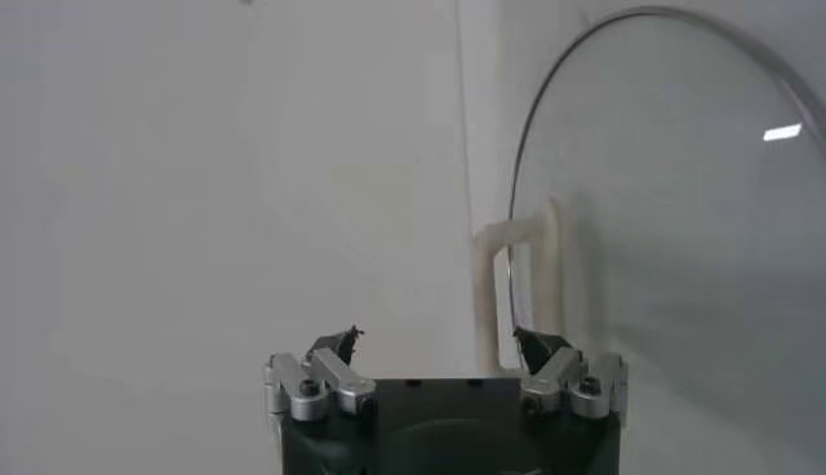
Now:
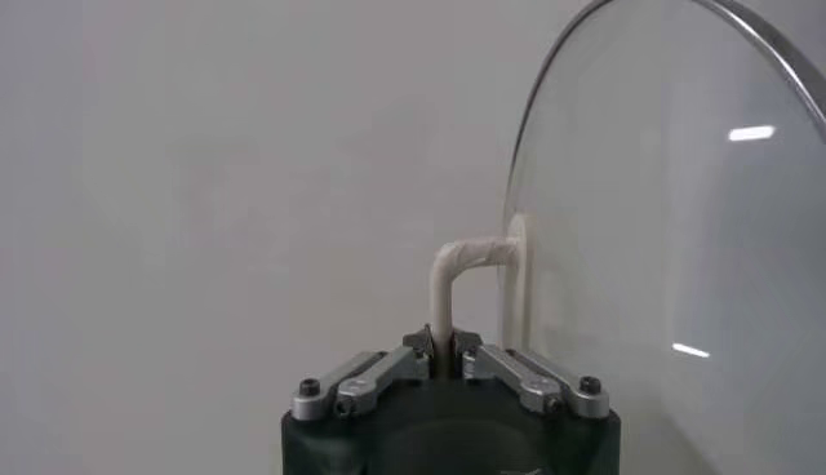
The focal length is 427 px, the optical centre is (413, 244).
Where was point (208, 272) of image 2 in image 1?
out of view
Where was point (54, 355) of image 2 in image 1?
out of view
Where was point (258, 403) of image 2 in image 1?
out of view
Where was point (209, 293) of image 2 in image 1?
out of view
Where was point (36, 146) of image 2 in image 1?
out of view
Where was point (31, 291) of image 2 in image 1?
out of view
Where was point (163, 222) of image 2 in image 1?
out of view
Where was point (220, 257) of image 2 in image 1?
out of view
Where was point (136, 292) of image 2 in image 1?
out of view
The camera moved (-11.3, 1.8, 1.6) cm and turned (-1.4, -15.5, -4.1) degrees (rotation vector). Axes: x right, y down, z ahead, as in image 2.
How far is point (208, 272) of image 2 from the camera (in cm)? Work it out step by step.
Same point in image 1: out of view, so can't triangulate
Depth by eye ≈ 52.9 cm
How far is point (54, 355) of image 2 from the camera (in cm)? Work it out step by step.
Same point in image 1: out of view, so can't triangulate
Depth by eye ≈ 55.0 cm
